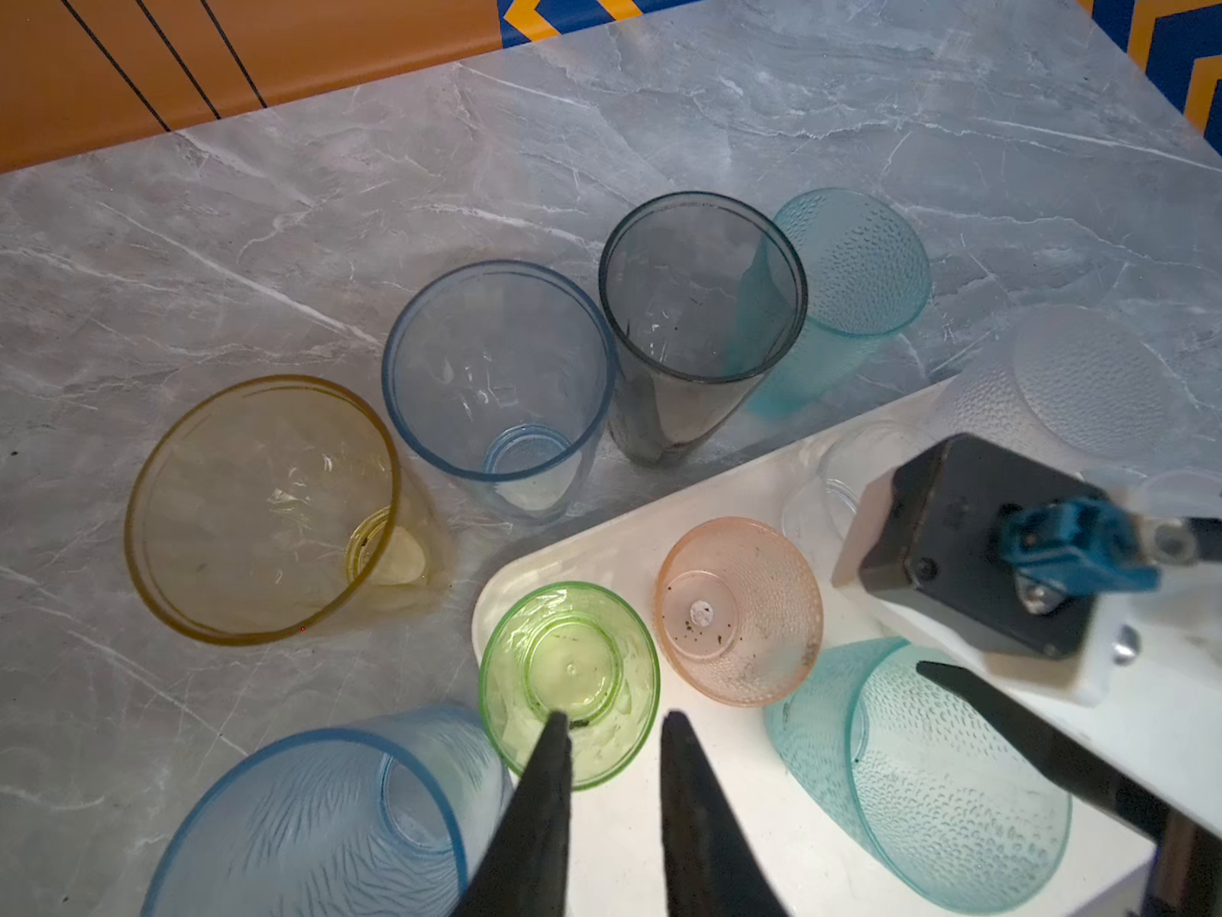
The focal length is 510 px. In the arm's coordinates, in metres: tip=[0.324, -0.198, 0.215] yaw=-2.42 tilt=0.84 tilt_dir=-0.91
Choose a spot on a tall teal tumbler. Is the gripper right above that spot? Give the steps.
Tall teal tumbler: at (282, 838)
Going straight down, the gripper lands at: (587, 691)
Error right in the picture ≈ -0.111 m
Error up in the picture ≈ -0.041 m
Picture right, in the arm's axes = (cos(yaw), sin(yaw)) = (cos(-2.42), sin(-2.42)) = (-0.751, -0.661)
Picture up, in the arm's axes = (-sin(yaw), cos(yaw)) = (0.661, -0.751)
Move = error right · picture right + error up · picture up = -0.111 · (-0.751, -0.661) + (-0.041) · (0.661, -0.751) = (0.056, 0.104) m
Target = tip + move = (0.324, -0.198) + (0.056, 0.104) = (0.380, -0.094) m
Distance to move = √(0.056² + 0.104²) = 0.118 m
Lined up (within 0.02 m)? 0.118 ≥ 0.02, so no
